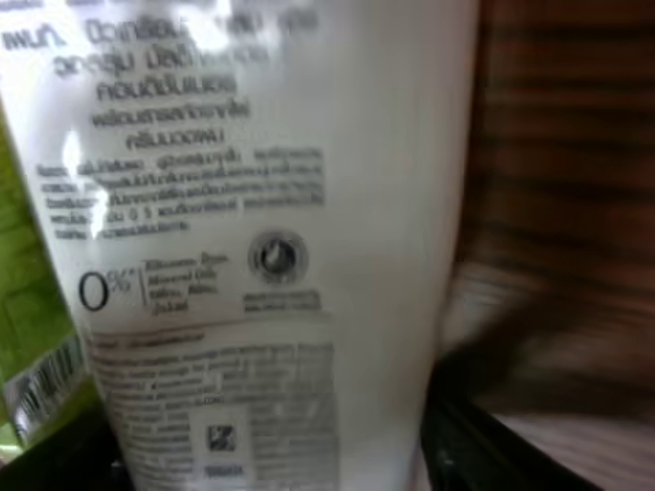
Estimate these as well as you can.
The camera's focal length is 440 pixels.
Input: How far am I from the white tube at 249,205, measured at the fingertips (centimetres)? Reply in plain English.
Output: Approximately 5.5cm.
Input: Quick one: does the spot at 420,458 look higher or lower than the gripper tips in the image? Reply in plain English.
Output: The spot at 420,458 is lower in the image.
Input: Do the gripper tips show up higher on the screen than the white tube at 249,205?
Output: No.
